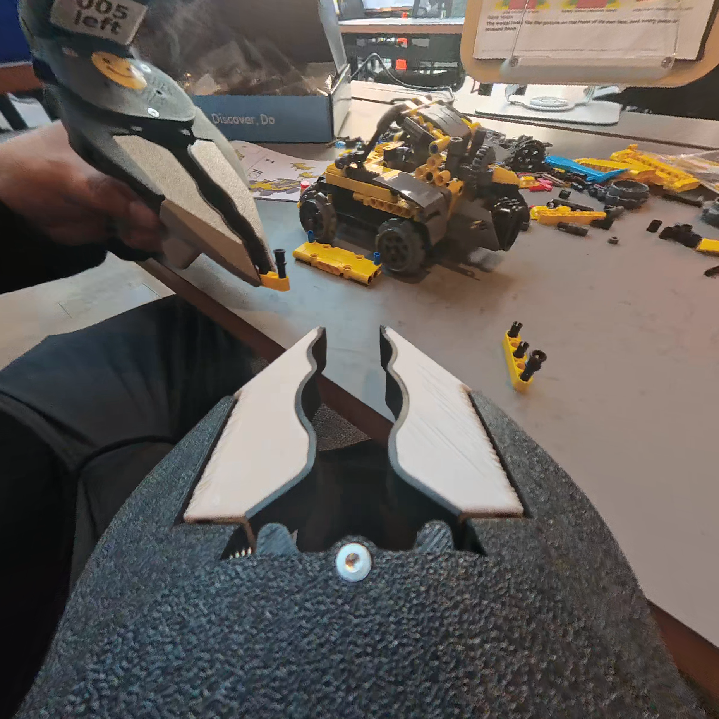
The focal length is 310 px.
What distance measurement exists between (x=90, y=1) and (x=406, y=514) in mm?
279

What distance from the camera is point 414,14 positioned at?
7.305ft

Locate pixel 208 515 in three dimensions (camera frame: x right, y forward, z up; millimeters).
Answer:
(-30, 62, -31)

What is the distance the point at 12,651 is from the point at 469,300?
0.307 m

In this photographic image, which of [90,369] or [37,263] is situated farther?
[90,369]

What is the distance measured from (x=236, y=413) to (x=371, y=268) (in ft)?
0.570

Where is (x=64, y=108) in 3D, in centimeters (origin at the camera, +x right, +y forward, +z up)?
(-14.8, 15.7, 12.6)

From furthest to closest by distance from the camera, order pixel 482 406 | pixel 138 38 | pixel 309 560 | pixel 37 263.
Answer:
pixel 138 38, pixel 37 263, pixel 482 406, pixel 309 560

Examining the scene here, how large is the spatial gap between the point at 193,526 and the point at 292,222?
293 mm

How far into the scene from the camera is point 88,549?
19.2 cm

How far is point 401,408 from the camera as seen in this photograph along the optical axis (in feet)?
0.329

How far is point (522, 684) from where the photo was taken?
39 mm

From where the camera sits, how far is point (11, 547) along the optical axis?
162mm

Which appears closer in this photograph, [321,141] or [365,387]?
[365,387]

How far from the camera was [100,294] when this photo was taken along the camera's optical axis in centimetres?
137.0

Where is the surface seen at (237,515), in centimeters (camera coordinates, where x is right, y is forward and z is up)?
(-2.4, 6.2, -3.1)

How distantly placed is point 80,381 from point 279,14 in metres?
0.507

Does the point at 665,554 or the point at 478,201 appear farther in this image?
the point at 478,201

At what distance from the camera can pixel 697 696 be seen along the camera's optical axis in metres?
0.117

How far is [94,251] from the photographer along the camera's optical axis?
253 millimetres

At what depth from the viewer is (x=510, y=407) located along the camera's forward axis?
0.522ft

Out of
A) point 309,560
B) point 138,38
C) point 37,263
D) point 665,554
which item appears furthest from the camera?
point 138,38

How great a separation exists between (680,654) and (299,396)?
160mm
